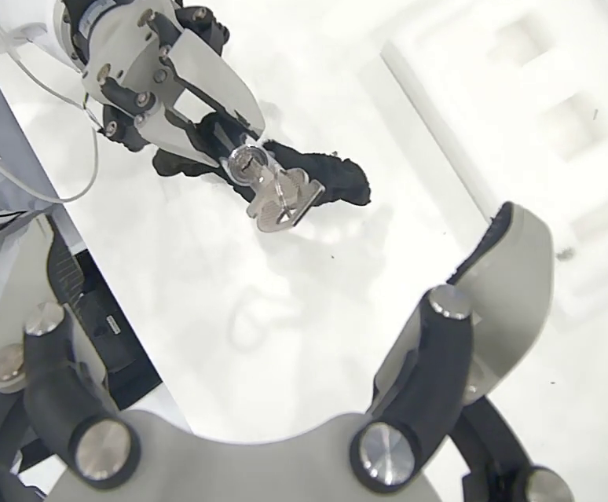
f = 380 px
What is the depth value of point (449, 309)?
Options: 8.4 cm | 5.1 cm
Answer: 8.4 cm
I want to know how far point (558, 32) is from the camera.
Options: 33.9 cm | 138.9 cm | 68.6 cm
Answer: 33.9 cm
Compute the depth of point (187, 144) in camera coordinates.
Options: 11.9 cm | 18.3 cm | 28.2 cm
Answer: 18.3 cm
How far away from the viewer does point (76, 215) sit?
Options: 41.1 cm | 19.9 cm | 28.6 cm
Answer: 41.1 cm
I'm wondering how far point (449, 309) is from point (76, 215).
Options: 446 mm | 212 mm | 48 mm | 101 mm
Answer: 446 mm
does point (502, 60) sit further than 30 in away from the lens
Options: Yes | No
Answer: No
